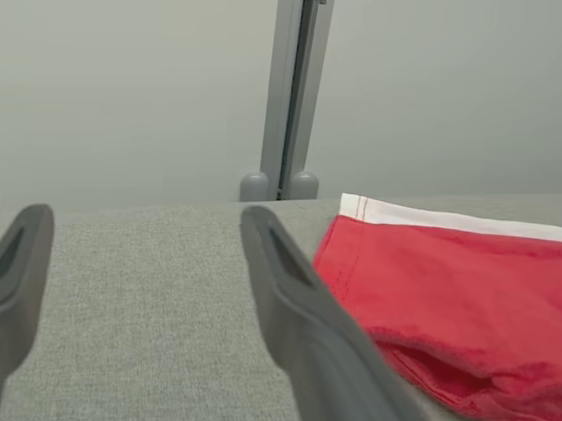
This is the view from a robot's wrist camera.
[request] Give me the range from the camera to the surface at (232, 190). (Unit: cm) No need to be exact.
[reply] The surface at (232, 190) sits about 70 centimeters away.
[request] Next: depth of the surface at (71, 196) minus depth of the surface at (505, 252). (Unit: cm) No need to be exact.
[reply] The surface at (71, 196) sits 32 centimeters further back.
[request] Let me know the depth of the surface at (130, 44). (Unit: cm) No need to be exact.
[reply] 56 centimeters from the camera.
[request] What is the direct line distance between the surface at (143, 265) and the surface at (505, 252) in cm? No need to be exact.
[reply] Around 21 centimeters, point to point.
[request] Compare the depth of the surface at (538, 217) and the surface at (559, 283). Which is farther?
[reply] That's the surface at (538, 217).
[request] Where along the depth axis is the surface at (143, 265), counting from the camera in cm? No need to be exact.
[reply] Maybe 30 centimeters.
